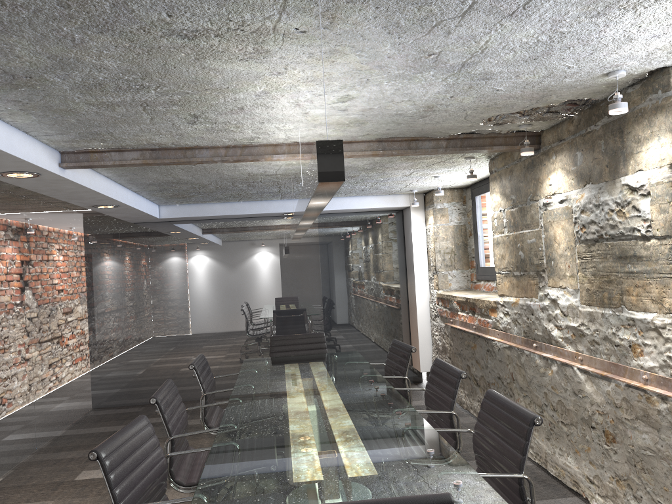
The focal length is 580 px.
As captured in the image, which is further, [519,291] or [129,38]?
[519,291]

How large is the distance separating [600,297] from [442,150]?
1234 mm

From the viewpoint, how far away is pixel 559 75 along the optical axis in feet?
8.04

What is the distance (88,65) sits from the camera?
6.65 ft

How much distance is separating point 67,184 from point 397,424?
255 centimetres

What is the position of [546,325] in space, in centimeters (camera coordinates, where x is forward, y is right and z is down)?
(360, 130, 46)

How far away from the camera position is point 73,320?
5943mm

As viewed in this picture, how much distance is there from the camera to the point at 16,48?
1.84 metres

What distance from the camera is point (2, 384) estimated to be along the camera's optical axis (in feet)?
14.3

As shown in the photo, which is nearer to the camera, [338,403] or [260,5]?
[260,5]

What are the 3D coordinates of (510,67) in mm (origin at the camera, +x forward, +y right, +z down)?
(2308, 691, -733)

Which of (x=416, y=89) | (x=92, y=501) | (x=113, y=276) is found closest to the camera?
(x=416, y=89)

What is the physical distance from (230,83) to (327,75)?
1.26 ft

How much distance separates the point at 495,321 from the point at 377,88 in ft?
8.31

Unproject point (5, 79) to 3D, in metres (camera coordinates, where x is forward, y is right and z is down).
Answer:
(2.11, -1.20, -0.63)

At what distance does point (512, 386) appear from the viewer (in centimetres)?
421

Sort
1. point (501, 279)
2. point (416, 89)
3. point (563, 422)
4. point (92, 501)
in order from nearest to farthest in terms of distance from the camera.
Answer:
point (416, 89), point (563, 422), point (92, 501), point (501, 279)

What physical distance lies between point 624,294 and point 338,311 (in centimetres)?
412

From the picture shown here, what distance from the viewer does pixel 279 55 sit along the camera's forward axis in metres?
2.03

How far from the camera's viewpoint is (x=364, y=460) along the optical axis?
2.06 m

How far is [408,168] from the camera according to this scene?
4.65 meters

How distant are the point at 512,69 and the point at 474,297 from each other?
2.84 metres

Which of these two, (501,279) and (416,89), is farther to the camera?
(501,279)
